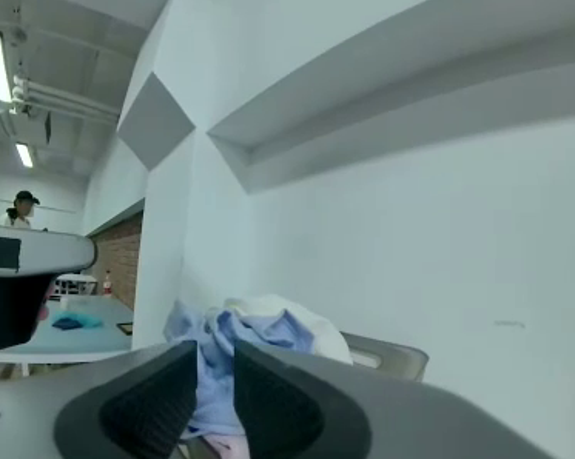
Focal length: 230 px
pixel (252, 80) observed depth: 0.48 meters
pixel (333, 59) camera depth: 0.38 meters
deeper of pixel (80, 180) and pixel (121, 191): pixel (80, 180)
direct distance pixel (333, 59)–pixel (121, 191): 1.57 meters
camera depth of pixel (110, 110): 1.95 meters
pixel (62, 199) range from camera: 3.44 meters
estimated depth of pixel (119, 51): 1.51 meters
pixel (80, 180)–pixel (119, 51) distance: 3.79 meters
